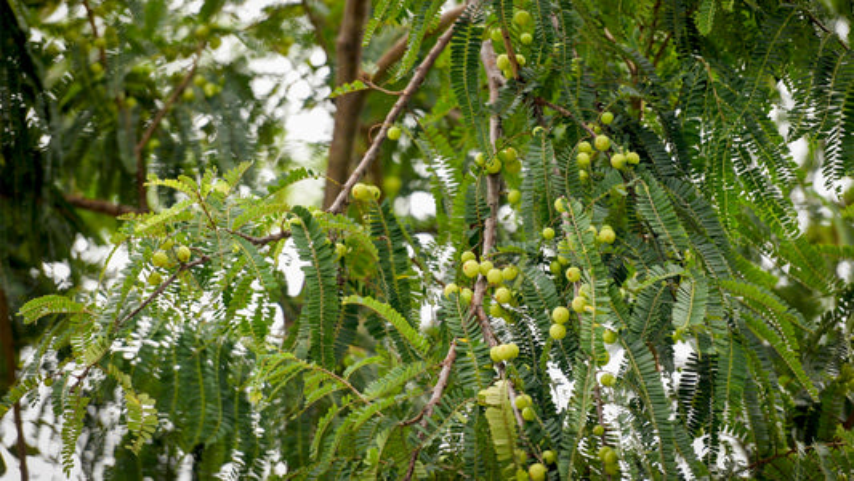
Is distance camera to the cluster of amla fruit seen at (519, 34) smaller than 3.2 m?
yes
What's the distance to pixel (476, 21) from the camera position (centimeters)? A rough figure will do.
Depth: 138 cm.
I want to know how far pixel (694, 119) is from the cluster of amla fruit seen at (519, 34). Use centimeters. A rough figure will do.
I get 24 cm.
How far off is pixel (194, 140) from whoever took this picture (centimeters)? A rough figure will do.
Approximately 215 cm.
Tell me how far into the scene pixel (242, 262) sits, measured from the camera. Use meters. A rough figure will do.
Roughly 1.28 m from the viewpoint.
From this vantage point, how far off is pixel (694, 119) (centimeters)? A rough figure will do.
That's 138 cm.
